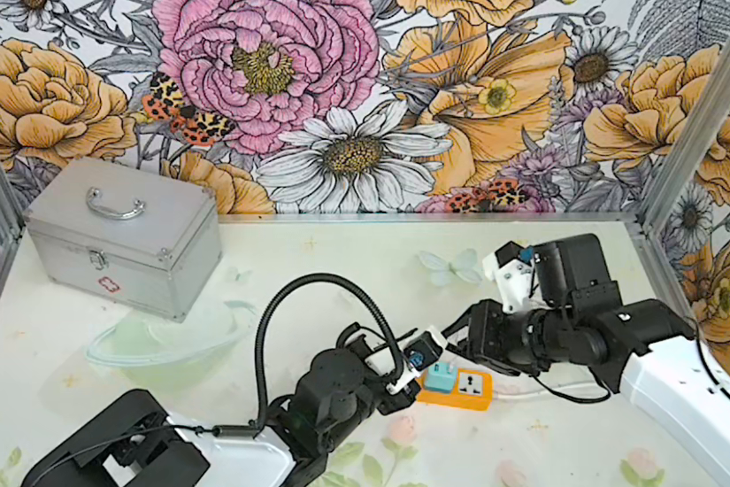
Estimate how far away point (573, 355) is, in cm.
62.2
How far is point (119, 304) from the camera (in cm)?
111.0
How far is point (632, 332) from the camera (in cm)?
57.8
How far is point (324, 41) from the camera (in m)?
1.004
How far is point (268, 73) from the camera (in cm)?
104.5
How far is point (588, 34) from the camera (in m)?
0.998
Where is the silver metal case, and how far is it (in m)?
(150, 244), 0.993 m
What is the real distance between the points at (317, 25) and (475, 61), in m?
0.252
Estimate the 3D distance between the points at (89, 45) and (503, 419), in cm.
82.5
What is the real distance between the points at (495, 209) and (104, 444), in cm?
96.2
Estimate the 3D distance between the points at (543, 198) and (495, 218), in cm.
9.5
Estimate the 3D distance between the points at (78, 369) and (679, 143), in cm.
105.5
